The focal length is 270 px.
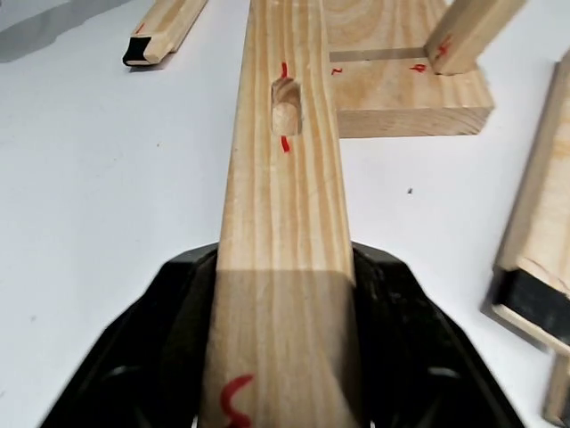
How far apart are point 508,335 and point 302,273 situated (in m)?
0.124

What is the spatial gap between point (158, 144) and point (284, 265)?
17.9cm

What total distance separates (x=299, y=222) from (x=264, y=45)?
0.096m

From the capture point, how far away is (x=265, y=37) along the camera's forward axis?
0.430ft

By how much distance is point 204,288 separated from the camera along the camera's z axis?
0.073 m

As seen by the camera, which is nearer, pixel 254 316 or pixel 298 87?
pixel 254 316

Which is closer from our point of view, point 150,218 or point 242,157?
point 242,157

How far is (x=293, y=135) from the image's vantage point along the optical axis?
10.7 centimetres

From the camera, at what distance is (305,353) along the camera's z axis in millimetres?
67

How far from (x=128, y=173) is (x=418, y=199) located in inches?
7.89

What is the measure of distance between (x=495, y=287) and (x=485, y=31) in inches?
5.83

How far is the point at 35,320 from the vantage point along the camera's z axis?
6.03 inches

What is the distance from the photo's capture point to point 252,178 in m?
0.094

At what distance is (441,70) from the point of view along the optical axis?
0.604 feet

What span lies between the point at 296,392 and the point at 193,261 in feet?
0.135

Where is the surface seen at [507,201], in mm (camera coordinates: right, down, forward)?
(136, -17, 165)

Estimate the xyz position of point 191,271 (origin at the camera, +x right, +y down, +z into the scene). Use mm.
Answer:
(-24, 11, 70)

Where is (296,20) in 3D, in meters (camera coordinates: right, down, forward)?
(0.006, -0.103, 0.135)

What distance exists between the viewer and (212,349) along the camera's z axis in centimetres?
6.9

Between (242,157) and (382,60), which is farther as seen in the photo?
(382,60)

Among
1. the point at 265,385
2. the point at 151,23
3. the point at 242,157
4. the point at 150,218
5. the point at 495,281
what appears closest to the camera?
the point at 265,385

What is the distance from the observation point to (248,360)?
0.219ft

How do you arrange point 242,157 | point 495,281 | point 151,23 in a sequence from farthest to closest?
1. point 151,23
2. point 495,281
3. point 242,157
